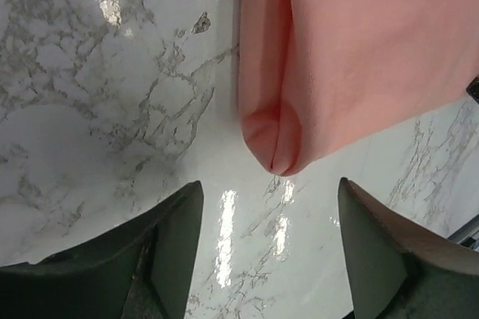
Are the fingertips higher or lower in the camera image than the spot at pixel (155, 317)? higher
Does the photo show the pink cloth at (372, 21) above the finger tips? yes
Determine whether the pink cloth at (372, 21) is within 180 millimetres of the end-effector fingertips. yes
